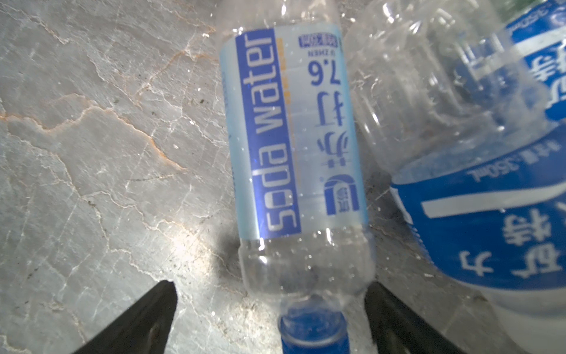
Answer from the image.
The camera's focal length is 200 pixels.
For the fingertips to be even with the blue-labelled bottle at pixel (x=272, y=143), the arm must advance 0.01m.
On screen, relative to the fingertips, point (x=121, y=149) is higher.
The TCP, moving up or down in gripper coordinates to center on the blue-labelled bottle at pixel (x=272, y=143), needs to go 0.06m up.
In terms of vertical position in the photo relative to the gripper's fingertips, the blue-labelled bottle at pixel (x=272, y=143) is further up.
